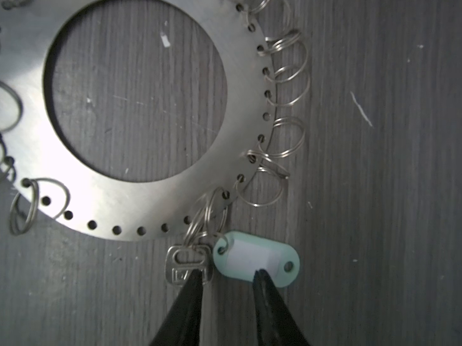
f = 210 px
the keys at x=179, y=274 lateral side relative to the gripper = left
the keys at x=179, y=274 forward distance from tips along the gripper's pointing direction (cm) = 1
